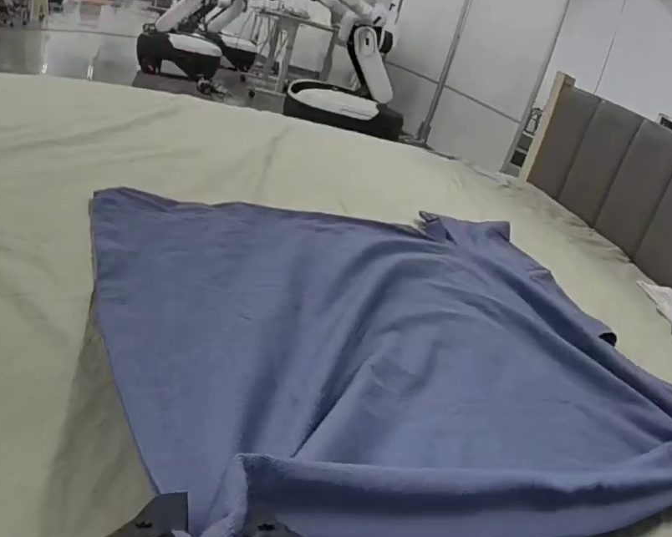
(1) If you measured from the camera, would the point at (573, 187) or the point at (277, 440) be closer?
Options: the point at (573, 187) | the point at (277, 440)
Solution: the point at (277, 440)
(2) Could you estimate how far the point at (282, 360) is from the camera?
Options: 131 mm | 288 mm
Solution: 288 mm
(3) the depth at the point at (308, 451)?
Options: 135 mm | 236 mm
Solution: 236 mm
(4) What's the range from the camera to the point at (105, 515)?
Options: 260 mm | 368 mm | 183 mm
Solution: 183 mm
(5) Using depth, how far is the point at (573, 187) from the point at (308, 451)?
Options: 2885 mm | 926 mm | 1975 mm | 1352 mm
Solution: 1352 mm
(6) dist the point at (479, 9) to the point at (248, 57)?
Options: 5506 mm | 2609 mm | 1236 mm
Solution: 2609 mm
(7) Need depth of the point at (248, 57) from the camera.
Options: 4828 mm | 7048 mm
Solution: 4828 mm
(8) Checking: how far is the point at (479, 9) from my camera right now?
Options: 14840 mm | 3251 mm | 1522 mm | 6946 mm
Solution: 3251 mm
